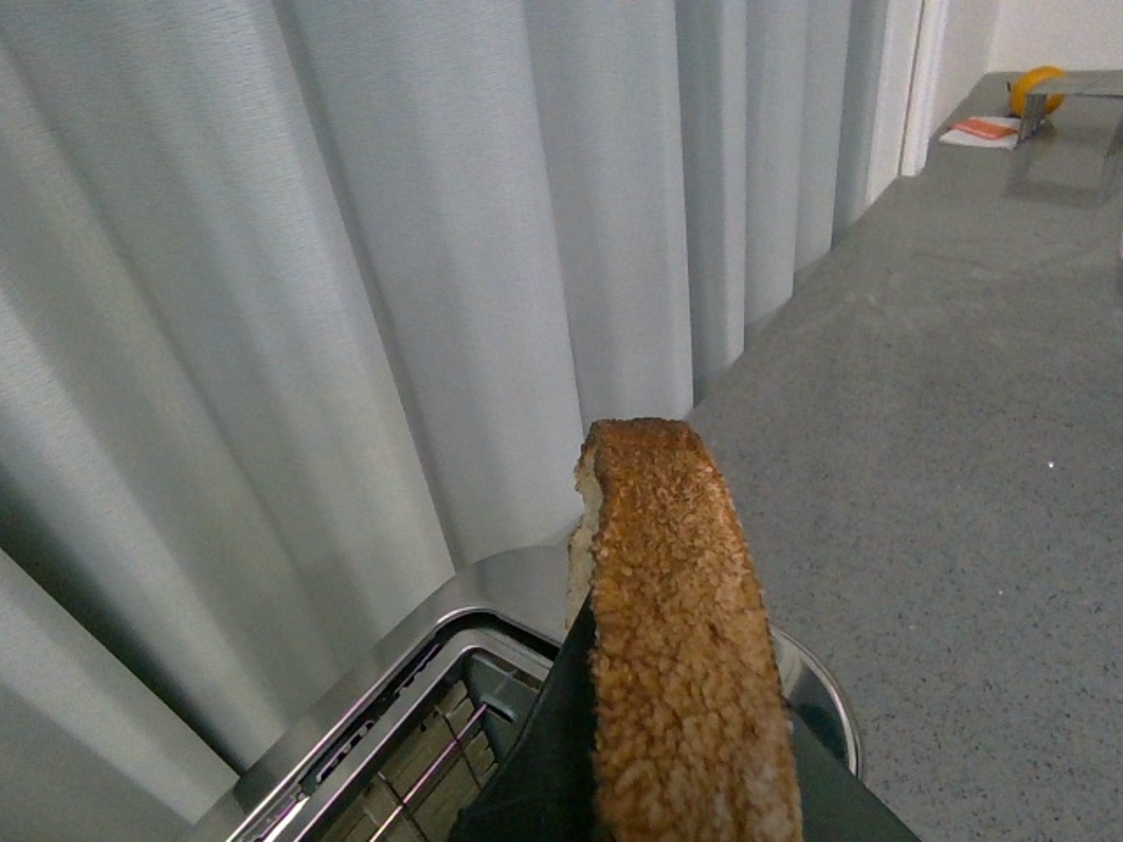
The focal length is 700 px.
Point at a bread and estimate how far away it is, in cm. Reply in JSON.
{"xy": [692, 758], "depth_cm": 6.2}
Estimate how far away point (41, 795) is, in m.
0.280
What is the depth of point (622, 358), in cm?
56.0
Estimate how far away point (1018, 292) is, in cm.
68.8
